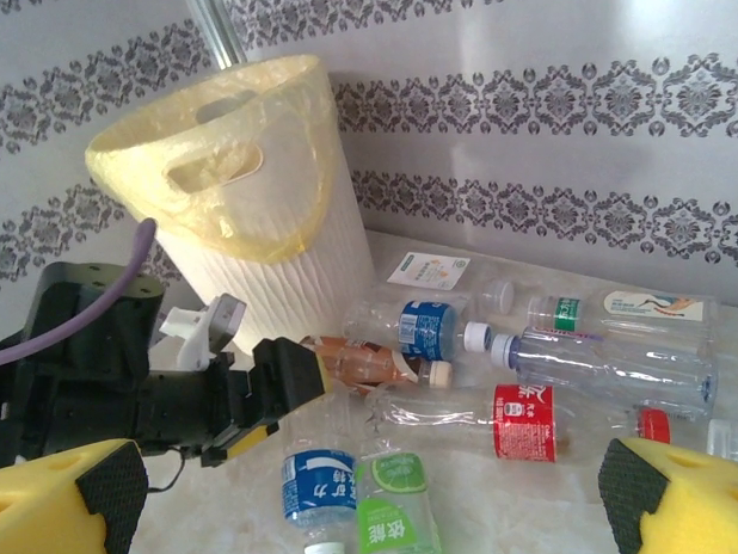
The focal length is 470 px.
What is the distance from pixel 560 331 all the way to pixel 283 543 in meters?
0.312

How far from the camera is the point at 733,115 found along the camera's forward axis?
389 mm

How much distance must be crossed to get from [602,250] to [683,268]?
83 mm

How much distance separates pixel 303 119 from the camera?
0.436 m

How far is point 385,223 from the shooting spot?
0.776m

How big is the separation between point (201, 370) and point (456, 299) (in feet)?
0.915

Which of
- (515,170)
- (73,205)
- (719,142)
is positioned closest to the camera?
(719,142)

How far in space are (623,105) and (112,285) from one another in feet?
1.490

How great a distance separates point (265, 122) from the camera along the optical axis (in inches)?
16.23

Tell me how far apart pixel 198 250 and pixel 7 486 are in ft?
1.427

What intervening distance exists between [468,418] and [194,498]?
0.284 meters

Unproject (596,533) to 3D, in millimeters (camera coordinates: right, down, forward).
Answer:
(167, 188, 337)

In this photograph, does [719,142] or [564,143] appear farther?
[564,143]

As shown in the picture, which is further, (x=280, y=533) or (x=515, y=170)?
(x=515, y=170)

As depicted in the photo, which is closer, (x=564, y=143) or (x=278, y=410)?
(x=278, y=410)

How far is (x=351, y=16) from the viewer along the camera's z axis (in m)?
0.576

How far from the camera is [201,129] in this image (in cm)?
40.2

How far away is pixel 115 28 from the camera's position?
637mm

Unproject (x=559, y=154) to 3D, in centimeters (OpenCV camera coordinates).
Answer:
(20.7, -13.3, 51.0)

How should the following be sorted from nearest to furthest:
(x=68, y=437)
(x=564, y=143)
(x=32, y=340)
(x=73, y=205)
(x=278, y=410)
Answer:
(x=32, y=340) → (x=68, y=437) → (x=278, y=410) → (x=564, y=143) → (x=73, y=205)

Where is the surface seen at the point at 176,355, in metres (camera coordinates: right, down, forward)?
(-0.275, 0.112, 0.666)

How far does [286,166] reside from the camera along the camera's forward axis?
0.441m

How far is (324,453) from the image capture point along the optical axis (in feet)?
1.262
